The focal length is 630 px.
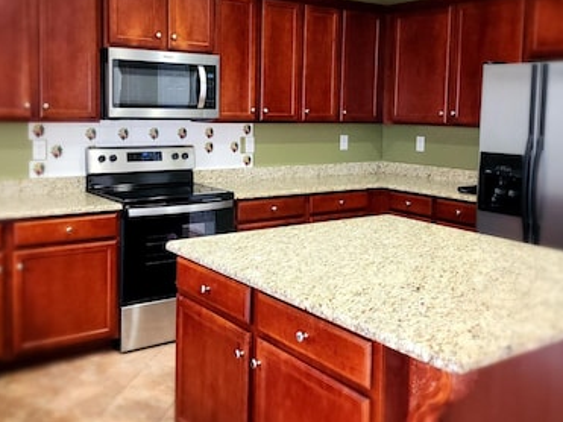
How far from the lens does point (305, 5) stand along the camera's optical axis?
3.68 m

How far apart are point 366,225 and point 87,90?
143 centimetres

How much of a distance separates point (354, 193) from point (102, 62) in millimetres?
1619

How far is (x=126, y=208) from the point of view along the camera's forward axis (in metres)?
2.92

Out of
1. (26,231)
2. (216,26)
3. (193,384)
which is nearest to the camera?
(193,384)

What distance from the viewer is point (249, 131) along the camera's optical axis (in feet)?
12.4

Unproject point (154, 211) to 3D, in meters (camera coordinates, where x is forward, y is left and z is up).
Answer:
(2.99, 0.60, 0.00)

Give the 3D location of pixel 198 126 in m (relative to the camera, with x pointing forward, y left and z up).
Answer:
(3.55, 0.47, 0.48)

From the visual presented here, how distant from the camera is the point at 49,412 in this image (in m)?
2.51

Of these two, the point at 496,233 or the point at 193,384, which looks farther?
the point at 496,233

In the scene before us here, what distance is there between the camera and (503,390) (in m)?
1.56

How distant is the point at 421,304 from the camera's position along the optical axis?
143cm

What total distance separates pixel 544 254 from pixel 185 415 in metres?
1.27

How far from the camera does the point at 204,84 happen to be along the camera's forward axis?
10.5 feet

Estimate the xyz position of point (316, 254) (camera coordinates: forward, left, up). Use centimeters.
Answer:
(190, -10, -13)

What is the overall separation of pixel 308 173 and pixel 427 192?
0.87 meters

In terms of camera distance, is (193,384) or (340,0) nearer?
(193,384)

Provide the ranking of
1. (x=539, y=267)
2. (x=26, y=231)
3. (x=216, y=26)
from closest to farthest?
(x=539, y=267) → (x=26, y=231) → (x=216, y=26)

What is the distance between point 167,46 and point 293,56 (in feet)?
2.87

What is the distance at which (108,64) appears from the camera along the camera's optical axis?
2891 mm

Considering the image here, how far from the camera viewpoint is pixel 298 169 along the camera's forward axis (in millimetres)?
4018

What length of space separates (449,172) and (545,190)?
1298 mm

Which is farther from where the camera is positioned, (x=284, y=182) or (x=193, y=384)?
(x=284, y=182)
